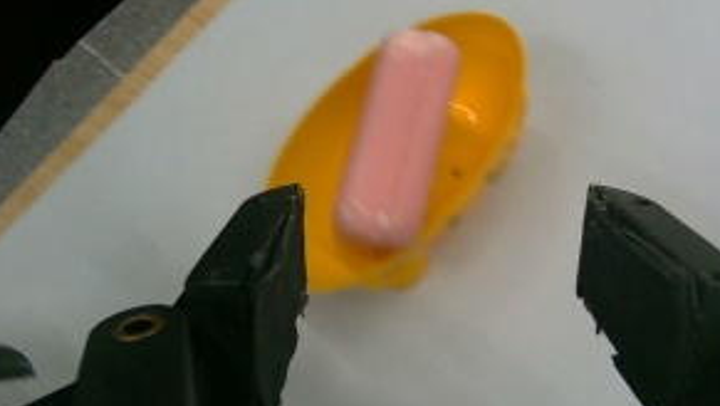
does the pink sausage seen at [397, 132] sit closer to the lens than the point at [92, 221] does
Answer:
Yep.
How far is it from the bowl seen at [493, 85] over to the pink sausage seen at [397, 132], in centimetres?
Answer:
About 5.8 cm apart.
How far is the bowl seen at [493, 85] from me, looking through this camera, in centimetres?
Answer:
The camera is 22.4 cm from the bowl seen at [493, 85].
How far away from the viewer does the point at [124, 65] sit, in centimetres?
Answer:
The camera is 131.9 cm from the point at [124, 65].
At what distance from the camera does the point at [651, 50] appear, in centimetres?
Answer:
Roughly 24.1 cm.
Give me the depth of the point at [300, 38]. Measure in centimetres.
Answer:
The depth is 30.3 cm.
